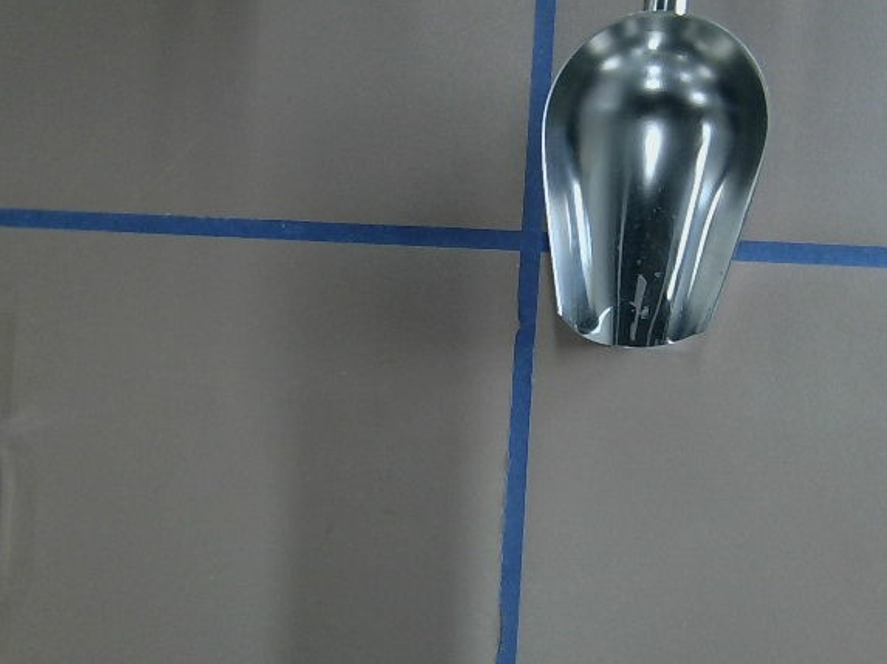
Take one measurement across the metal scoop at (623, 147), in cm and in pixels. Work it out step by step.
Actual size ≈ 9.5 cm
Edge pixels: (542, 147), (763, 147)
Size in pixels = 763 - 542 = 221 px
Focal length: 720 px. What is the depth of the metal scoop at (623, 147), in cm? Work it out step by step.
Depth = focal length × actual size / size in pixels = 720 × 9.5 / 221 = 31.0 cm
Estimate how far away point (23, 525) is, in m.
0.37
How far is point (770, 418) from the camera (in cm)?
34.4
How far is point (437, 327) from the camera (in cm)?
35.9
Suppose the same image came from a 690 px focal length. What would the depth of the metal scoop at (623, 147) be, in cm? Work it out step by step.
Depth = focal length × actual size / size in pixels = 690 × 9.5 / 221 = 29.7 cm
